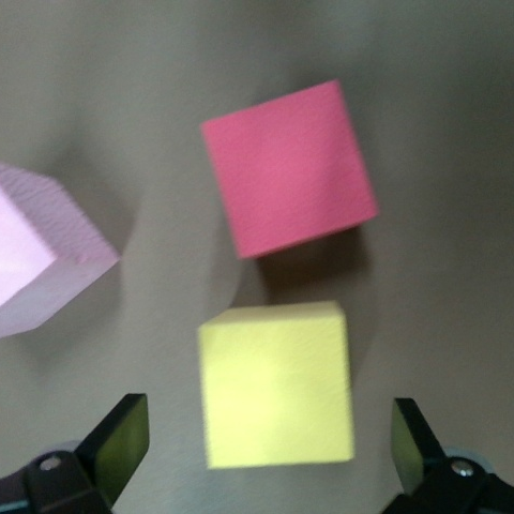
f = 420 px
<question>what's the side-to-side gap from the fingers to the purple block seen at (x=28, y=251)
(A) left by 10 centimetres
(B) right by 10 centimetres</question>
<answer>(A) left by 10 centimetres</answer>
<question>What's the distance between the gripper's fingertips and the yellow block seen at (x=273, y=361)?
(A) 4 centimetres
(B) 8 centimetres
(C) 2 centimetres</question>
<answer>(C) 2 centimetres</answer>
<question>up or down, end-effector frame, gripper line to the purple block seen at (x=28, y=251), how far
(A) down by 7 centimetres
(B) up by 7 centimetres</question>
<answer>(B) up by 7 centimetres</answer>
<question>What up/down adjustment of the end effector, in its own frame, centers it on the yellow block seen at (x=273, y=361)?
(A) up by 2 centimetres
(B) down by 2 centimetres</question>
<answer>(A) up by 2 centimetres</answer>
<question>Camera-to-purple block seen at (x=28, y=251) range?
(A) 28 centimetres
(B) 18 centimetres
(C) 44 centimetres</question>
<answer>(B) 18 centimetres</answer>
